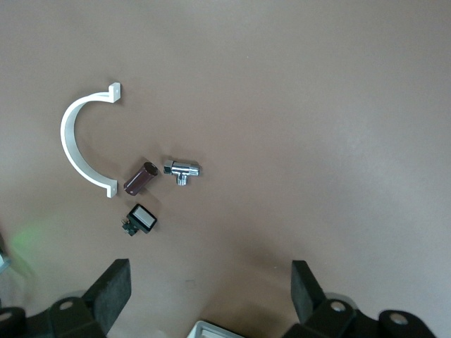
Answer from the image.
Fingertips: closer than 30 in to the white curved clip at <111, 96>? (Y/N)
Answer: Y
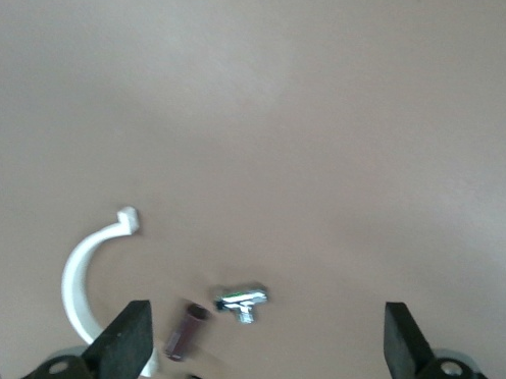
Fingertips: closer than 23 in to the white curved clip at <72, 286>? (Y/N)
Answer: Y
